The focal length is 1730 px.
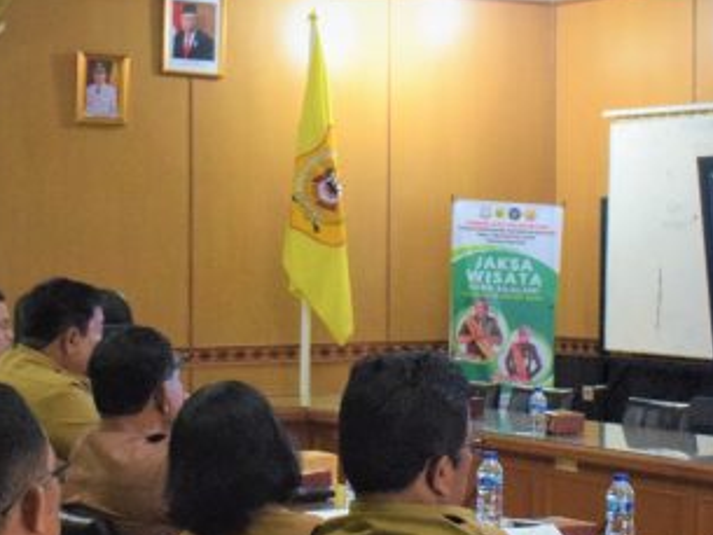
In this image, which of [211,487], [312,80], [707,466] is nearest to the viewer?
[211,487]

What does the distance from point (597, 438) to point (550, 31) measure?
13.3 feet

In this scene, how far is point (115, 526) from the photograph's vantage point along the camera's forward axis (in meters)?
3.66

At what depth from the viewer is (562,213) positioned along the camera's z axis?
29.2 ft

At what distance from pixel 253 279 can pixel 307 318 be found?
0.42 meters

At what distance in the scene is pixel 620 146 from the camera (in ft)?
28.2

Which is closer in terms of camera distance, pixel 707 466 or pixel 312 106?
pixel 707 466

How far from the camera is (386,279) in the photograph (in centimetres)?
901

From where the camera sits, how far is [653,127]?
8.43 m

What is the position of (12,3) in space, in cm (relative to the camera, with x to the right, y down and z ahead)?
(-157, -121, 789)

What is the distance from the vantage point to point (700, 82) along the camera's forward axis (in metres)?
8.34

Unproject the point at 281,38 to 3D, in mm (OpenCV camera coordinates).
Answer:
(-372, -1142, 8601)

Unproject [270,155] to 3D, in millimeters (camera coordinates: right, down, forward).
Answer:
(-430, -560, 8618)

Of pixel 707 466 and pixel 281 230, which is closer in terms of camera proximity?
pixel 707 466

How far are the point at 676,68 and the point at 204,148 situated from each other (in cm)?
236

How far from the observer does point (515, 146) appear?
9.32 metres

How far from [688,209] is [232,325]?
7.52 feet

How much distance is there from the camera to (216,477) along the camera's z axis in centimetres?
311

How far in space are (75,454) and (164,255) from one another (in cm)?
441

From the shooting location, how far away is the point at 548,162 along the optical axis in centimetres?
941

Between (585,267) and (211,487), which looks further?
(585,267)

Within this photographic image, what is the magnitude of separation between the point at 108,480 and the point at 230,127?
4.79 m

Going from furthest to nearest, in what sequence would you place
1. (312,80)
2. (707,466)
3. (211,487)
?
(312,80) → (707,466) → (211,487)
